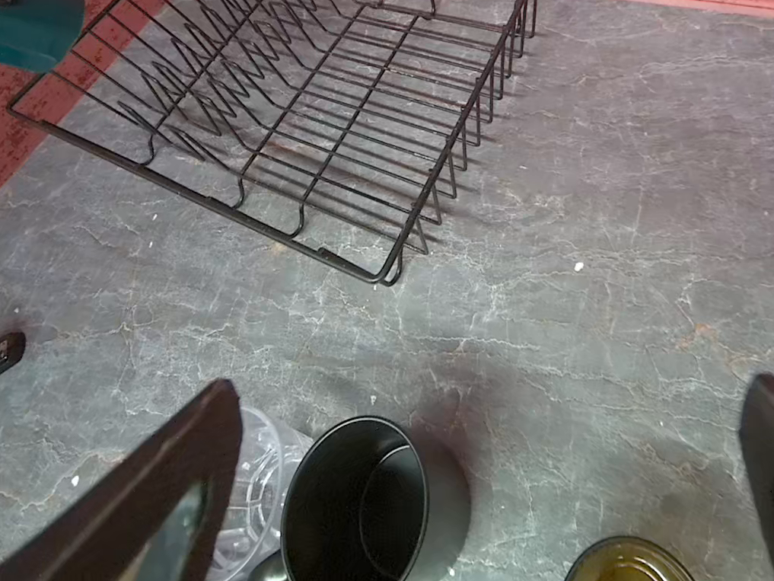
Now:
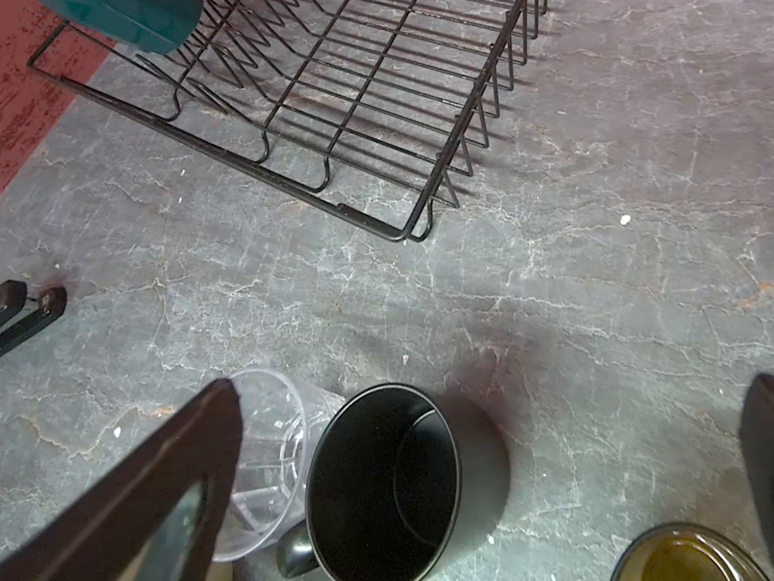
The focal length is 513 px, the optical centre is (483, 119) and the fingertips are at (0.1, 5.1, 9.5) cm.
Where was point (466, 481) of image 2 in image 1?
[432, 511]
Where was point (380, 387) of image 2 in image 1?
[355, 420]
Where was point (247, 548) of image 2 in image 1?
out of view
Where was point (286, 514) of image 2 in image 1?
[255, 552]
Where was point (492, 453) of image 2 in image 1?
[455, 487]
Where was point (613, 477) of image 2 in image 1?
[566, 507]
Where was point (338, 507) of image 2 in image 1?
[310, 539]
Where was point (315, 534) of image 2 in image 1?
[290, 563]
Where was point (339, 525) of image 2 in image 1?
[312, 557]
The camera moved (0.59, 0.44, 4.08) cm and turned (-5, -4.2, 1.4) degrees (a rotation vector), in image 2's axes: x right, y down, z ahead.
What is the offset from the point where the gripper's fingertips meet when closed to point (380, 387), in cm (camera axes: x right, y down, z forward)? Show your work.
Same point in image 1: (355, 420)
Lens distortion: small, but non-square pixels can throw off triangulation
Depth ≈ 26.8 cm
Right of the camera ≈ -5.4 cm
Down from the camera ≈ 13.1 cm
From the fingertips = (right, down, depth) - fingertips = (-5.4, 13.1, 26.8) - (0.1, 5.1, 9.5) = (-5.5, 8.0, 17.3) cm
Would closing now pinch that exact spot? no
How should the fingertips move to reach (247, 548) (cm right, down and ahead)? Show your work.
Same point in image 1: out of view, so can't triangulate
Depth ≈ 26.2 cm
Right of the camera ≈ -12.1 cm
Down from the camera ≈ 20.5 cm
From the fingertips = (right, down, depth) - fingertips = (-12.1, 20.5, 26.2) - (0.1, 5.1, 9.5) = (-12.2, 15.4, 16.7) cm
Would closing now pinch that exact spot? no
